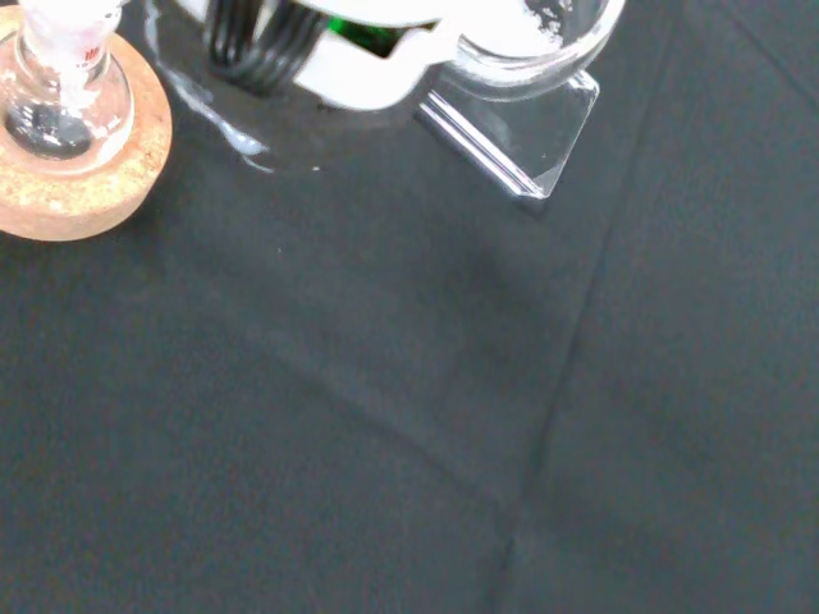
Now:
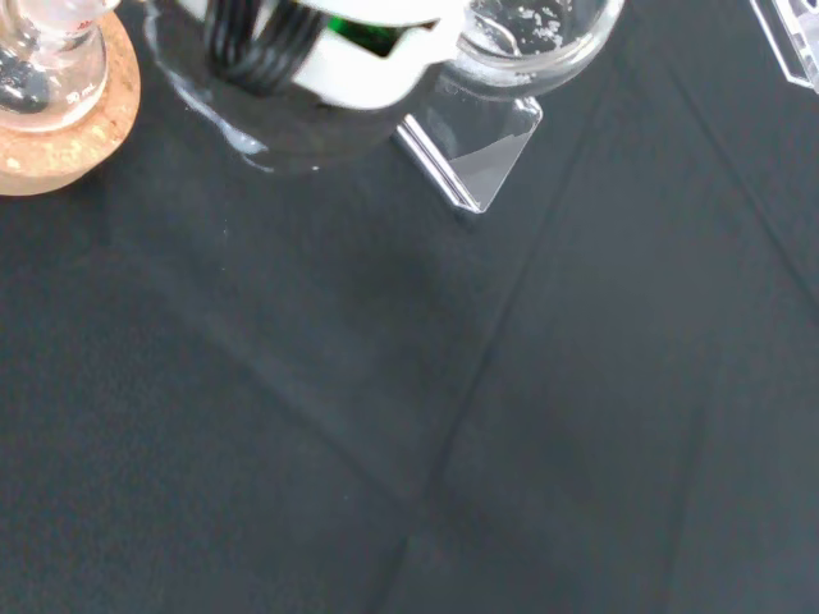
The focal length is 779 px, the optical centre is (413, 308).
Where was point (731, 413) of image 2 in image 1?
out of view
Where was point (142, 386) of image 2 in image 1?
[214, 410]
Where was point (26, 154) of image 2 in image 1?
[67, 194]
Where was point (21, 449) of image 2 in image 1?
[101, 482]
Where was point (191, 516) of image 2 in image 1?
[278, 535]
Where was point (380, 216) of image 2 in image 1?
[437, 215]
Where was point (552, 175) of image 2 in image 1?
[619, 150]
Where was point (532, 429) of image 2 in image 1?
[638, 416]
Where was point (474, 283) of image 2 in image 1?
[548, 270]
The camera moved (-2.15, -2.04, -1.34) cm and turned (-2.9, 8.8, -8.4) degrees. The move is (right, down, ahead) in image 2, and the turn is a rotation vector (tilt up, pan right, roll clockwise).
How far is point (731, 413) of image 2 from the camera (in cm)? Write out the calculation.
In image 1: out of view, so can't triangulate
Depth ~ 58.5 cm
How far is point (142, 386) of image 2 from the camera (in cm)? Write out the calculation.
In image 1: (214, 410)
Lens distortion: small
Without the rotation = (214, 410) rotated by (2.9, -8.8, 8.4) degrees = (71, 334)
Disparity in x = 71 - 142 = -71 px
Pixels from centre = 71 - 413 = -342 px
Depth = (focal length * move right - pixels from centre * move ahead) / disparity = (779 * (-2.15) - (-342) * (-1.34)) / (-71) = (-1674.85 - 458.28) / (-71) = -2133.13 / (-71) = 30.0 cm
